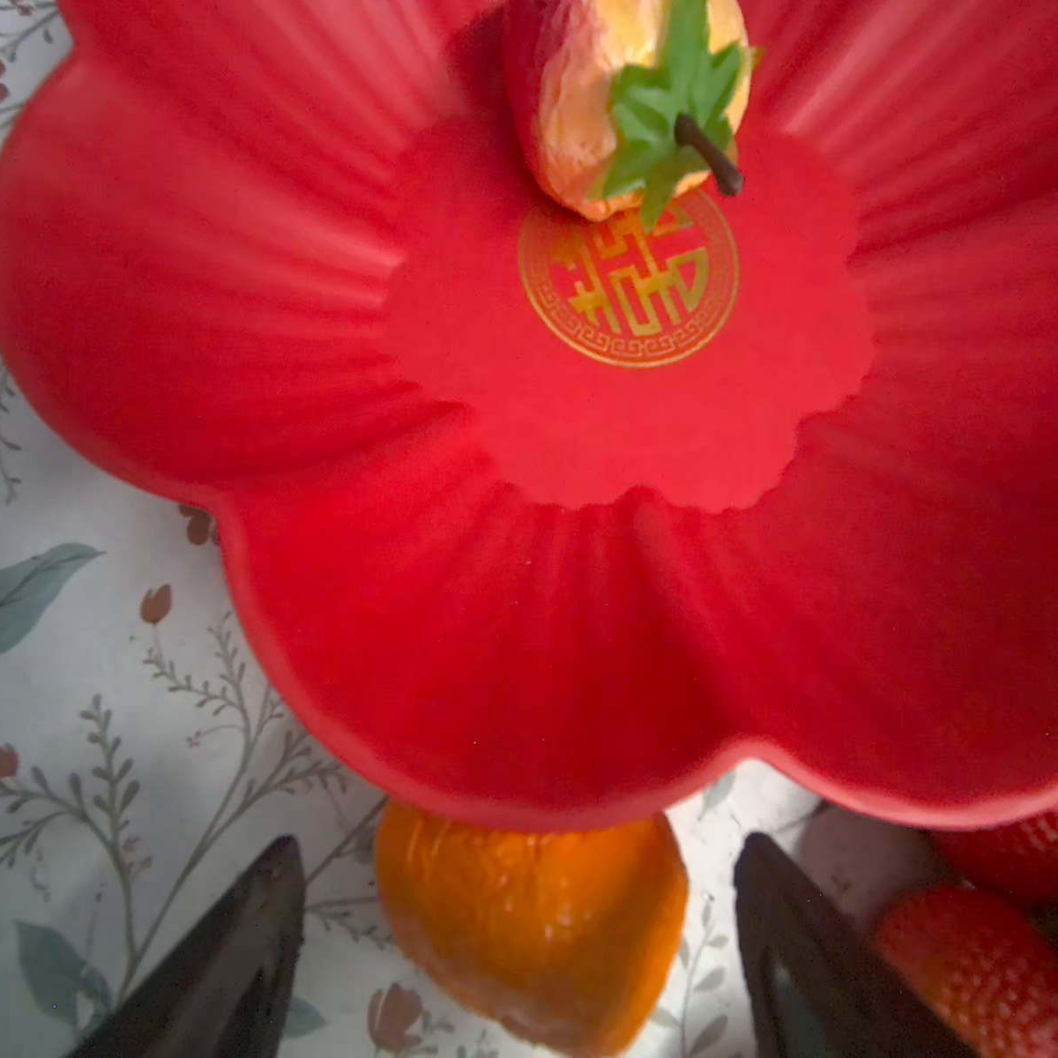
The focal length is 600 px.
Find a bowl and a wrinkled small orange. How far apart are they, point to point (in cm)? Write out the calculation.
Bowl: at (778, 479), depth: about 15.0 cm
Wrinkled small orange: at (537, 923), depth: about 8.0 cm
Difference across the image: about 8.8 cm
Depth difference = 15.0 - 8.0 = 7.0 cm
Straight-line distance = sqrt(difference across the image^2 + depth difference^2) = sqrt(8.8^2 + 7.0^2) = 11.2 cm
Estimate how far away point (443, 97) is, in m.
0.164
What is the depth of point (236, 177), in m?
0.130
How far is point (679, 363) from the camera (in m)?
0.155
